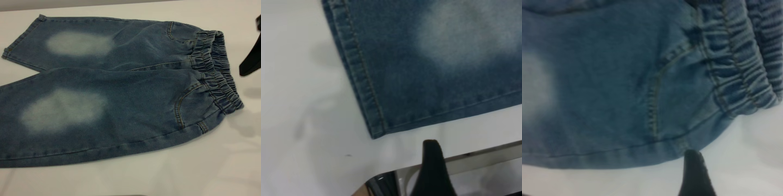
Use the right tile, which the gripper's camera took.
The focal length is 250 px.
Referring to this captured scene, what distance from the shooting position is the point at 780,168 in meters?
0.245

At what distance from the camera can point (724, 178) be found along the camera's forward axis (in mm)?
272

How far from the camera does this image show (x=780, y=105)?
9.25 inches

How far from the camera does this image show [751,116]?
0.249 metres
